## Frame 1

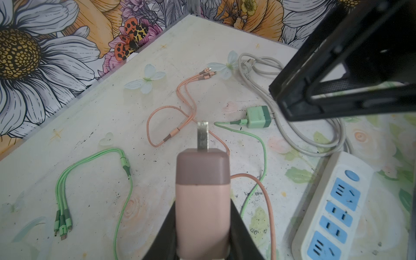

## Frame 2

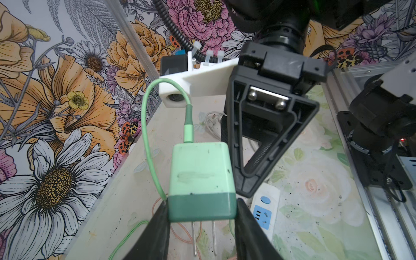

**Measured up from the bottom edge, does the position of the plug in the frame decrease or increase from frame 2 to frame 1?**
Increase

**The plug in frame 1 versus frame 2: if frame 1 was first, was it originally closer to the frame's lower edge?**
No

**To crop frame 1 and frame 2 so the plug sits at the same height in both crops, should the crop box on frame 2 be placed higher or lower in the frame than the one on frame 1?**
Lower

